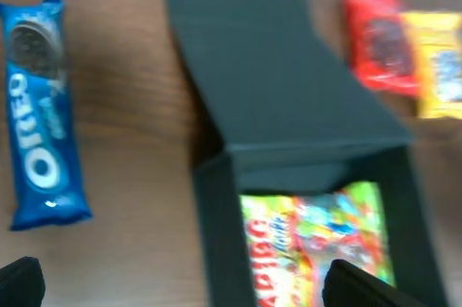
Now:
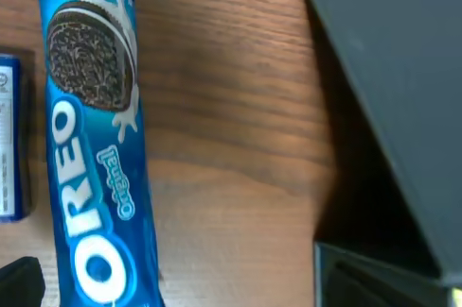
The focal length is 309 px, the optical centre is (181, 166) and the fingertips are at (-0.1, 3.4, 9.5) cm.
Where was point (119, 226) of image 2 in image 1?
[55, 143]
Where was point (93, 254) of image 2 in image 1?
[37, 158]
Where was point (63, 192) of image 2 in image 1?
[17, 124]
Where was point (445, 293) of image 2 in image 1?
[230, 157]
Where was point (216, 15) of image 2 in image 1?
[116, 37]
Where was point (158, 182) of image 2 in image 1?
[82, 135]
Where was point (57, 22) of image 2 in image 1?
[14, 31]
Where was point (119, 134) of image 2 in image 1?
[51, 91]
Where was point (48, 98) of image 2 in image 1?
[8, 72]
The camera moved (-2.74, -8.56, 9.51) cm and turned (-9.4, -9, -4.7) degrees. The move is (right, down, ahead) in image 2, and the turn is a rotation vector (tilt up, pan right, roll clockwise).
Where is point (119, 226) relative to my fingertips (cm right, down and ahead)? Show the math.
Same point in image 1: (55, 143)
Lens distortion: small
Without the rotation = (55, 143) rotated by (9.4, 9, 4.7) degrees = (110, 85)
Shift in y = 85 - 226 = -141 px
Pixels from centre = 85 - 166 = -81 px
Depth = (focal length * move down - pixels from centre * move ahead) / shift = (309 * (-8.56) - (-81) * 9.51) / (-141) = (-2645.04 - (-770.31)) / (-141) = -1874.73 / (-141) = 13.3 cm
Right of the camera = (x - centre x) * depth / focal length = (119 - 181) * 13.3 / 309 = -2.7 cm
Down from the camera = (y - centre y) * depth / focal length = (226 - 166) * 13.3 / 309 = 2.6 cm
Offset = (right, down, depth) - fingertips = (-2.7, 2.6, 13.3) - (-0.1, 3.4, 9.5) = (-2.6, -0.8, 3.8) cm
Would the fingertips close on that exact spot? no
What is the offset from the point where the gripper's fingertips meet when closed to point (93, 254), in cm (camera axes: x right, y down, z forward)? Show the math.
Same point in image 1: (37, 158)
Lens distortion: small
Without the rotation = (37, 158) rotated by (9.4, 9, 4.7) degrees = (93, 99)
Shift in y = 99 - 254 = -155 px
Pixels from centre = 99 - 166 = -67 px
Depth = (focal length * move down - pixels from centre * move ahead) / shift = (309 * (-8.56) - (-67) * 9.51) / (-155) = (-2645.04 - (-637.17)) / (-155) = -2007.87 / (-155) = 13.0 cm
Right of the camera = (x - centre x) * depth / focal length = (93 - 181) * 13.0 / 309 = -3.7 cm
Down from the camera = (y - centre y) * depth / focal length = (254 - 166) * 13.0 / 309 = 3.7 cm
Offset = (right, down, depth) - fingertips = (-3.7, 3.7, 13.0) - (-0.1, 3.4, 9.5) = (-3.6, 0.3, 3.5) cm
Would the fingertips close on that exact spot? no
